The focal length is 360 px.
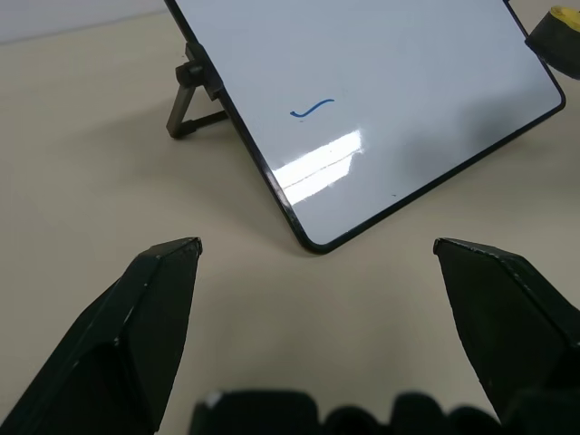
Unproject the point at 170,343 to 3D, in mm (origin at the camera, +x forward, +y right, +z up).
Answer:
(77, -26, -27)

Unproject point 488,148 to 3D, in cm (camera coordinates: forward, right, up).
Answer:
(25.6, 14.4, 5.2)

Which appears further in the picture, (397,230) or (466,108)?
(466,108)

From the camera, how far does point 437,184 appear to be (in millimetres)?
233

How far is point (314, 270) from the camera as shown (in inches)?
7.69

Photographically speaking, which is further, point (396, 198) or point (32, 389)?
point (396, 198)

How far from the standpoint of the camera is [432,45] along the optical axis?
0.263 meters

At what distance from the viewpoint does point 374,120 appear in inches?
9.02

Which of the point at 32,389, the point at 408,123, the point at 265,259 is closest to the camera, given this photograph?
the point at 32,389

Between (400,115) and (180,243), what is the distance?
0.193 m

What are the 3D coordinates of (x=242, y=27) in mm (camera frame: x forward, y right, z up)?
(214, -29, 117)

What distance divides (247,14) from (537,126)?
0.823 feet

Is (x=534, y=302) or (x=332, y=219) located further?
(x=332, y=219)

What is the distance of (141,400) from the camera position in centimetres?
6.4

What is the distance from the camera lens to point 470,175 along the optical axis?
25.1cm

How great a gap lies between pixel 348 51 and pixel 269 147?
0.093 meters

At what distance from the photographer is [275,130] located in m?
0.206

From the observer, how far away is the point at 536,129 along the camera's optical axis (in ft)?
0.956

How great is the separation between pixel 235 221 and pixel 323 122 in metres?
0.081

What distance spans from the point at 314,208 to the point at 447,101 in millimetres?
137

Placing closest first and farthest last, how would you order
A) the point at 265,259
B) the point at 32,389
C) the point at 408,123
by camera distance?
the point at 32,389 → the point at 265,259 → the point at 408,123

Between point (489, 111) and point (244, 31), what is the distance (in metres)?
0.188

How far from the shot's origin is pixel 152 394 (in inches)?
2.66
